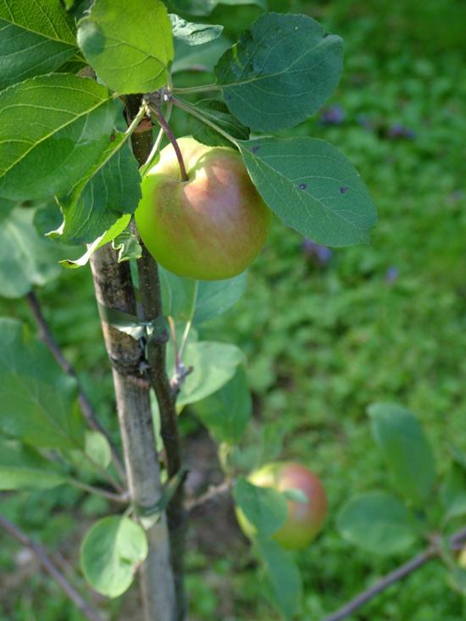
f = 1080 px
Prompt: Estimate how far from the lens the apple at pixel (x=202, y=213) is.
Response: 0.494 m

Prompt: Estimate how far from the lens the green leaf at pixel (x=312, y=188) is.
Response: 0.481 m

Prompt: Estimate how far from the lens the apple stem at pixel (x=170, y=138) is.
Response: 0.487 m

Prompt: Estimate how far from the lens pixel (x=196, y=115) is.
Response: 0.492 m

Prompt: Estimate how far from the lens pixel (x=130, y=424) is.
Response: 0.622 m

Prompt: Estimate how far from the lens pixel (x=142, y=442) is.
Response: 0.630 m

